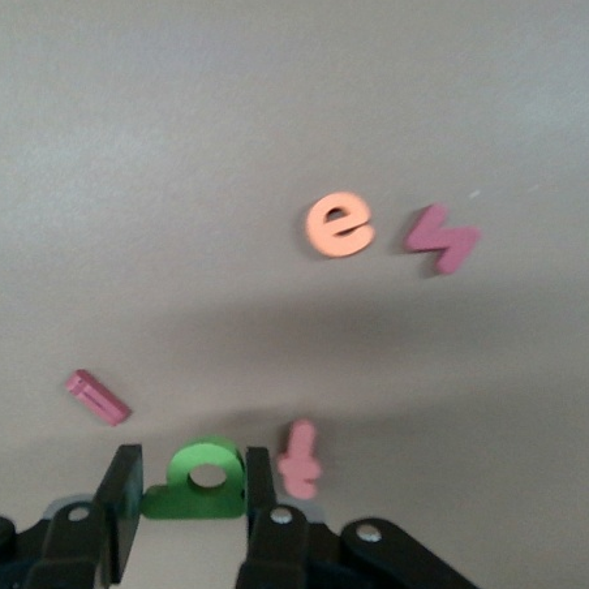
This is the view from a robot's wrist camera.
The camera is eight inches above the tabletop.
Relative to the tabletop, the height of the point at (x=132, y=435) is zero inches.
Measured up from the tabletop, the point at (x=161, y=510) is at three inches.
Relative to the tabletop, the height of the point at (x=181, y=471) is three inches.
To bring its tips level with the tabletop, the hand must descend two inches.
